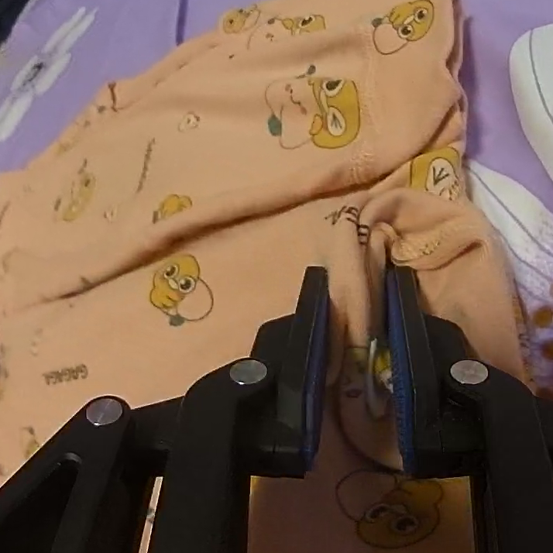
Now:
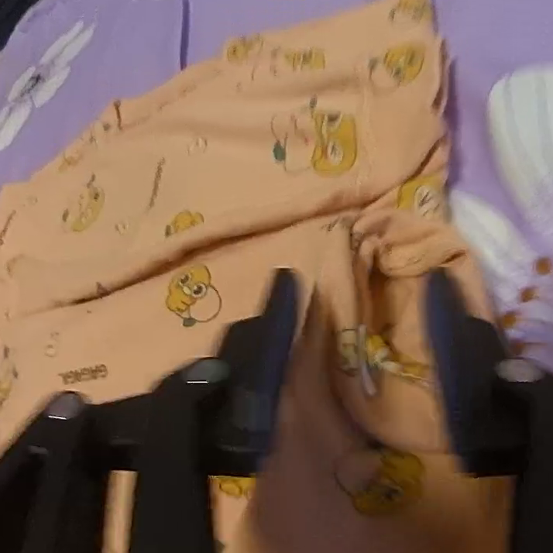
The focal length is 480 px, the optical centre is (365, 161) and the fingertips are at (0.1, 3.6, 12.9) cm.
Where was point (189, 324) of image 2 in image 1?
[176, 322]
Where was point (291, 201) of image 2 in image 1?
[287, 180]
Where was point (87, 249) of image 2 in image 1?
[75, 240]
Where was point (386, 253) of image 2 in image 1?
[398, 242]
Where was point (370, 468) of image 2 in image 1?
[380, 493]
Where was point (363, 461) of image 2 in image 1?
[371, 483]
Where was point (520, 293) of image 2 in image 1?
out of view
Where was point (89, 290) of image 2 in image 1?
[74, 284]
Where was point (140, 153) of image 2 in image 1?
[131, 134]
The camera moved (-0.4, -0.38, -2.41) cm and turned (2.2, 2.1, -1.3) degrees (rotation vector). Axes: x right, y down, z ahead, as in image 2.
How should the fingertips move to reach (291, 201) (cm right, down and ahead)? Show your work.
Match in image 1: (287, 180)
Lens distortion: small
Corrected for the turn = (287, 180) rotated by (-2.2, -2.1, 1.3) degrees = (268, 197)
Shift in x = 268 − 291 = -23 px
Pixels from centre = 268 − 365 = -97 px
Depth = (focal length × move right − pixels from centre × move ahead) ÷ shift = (480 × (-0.4) − (-97) × (-2.41)) ÷ (-23) = (-192 − 233.77) ÷ (-23) = -425.77 ÷ (-23) = 18.5 cm
Right of the camera = (x − centre x) × depth ÷ focal length = (291 − 365) × 18.5 ÷ 480 = -2.9 cm
Down from the camera = (y − centre y) × depth ÷ focal length = (201 − 161) × 18.5 ÷ 480 = 1.5 cm
From the fingertips = (right, down, depth) − fingertips = (-2.9, 1.5, 18.5) − (0.1, 3.6, 12.9) = (-3.0, -2.1, 5.6) cm
Between the fingers? no
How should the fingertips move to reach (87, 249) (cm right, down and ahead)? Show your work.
Match in image 1: (75, 240)
Lens distortion: noticeable, but triangulation still works here
Corrected for the turn = (75, 240) rotated by (-2.2, -2.1, 1.3) degrees = (46, 254)
Shift in x = 46 − 87 = -41 px
Pixels from centre = 46 − 365 = -319 px
Depth = (focal length × move right − pixels from centre × move ahead) ÷ shift = (480 × (-0.4) − (-319) × (-2.41)) ÷ (-41) = (-192 − 768.79) ÷ (-41) = -960.79 ÷ (-41) = 23.4 cm
Right of the camera ≈ -15.7 cm
Down from the camera ≈ 5.0 cm
From the fingertips = (right, down, depth) − fingertips = (-15.7, 5.0, 23.4) − (0.1, 3.6, 12.9) = (-15.8, 1.4, 10.5) cm
Between the fingers? no
